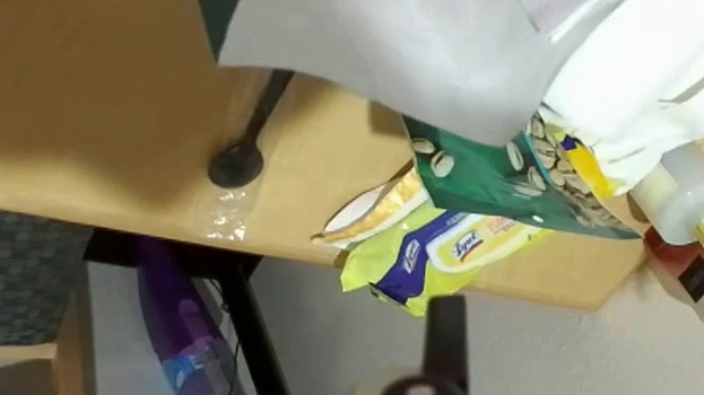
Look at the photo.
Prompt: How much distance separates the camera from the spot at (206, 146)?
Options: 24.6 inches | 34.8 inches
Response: 24.6 inches

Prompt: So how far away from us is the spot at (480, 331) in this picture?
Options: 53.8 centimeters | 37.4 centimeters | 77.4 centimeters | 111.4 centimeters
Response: 111.4 centimeters

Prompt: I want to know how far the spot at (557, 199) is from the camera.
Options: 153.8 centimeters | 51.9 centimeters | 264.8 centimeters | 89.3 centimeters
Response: 51.9 centimeters

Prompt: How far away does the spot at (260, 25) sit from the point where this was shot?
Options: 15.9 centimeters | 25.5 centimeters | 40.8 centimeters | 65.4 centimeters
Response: 25.5 centimeters

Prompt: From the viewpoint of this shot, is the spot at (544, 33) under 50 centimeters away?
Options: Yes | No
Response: Yes

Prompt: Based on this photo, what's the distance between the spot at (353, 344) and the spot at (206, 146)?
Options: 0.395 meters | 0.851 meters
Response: 0.851 meters

